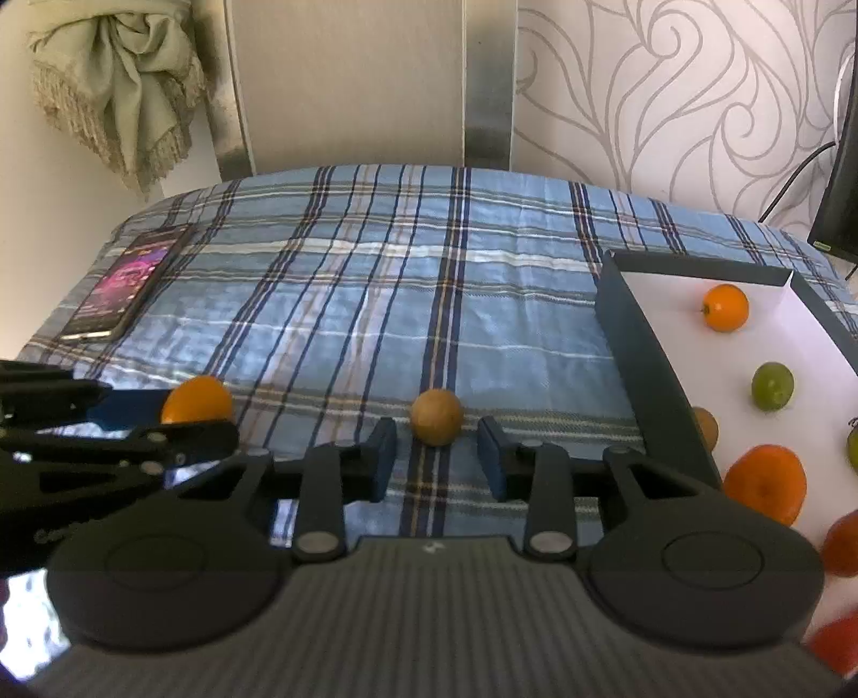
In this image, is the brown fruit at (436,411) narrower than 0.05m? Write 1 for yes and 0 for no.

1

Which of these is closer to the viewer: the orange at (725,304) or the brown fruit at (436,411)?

The brown fruit sits closer.

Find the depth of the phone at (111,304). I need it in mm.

Its depth is about 241mm.

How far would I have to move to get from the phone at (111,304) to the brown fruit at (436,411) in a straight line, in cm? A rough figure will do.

roughly 28cm

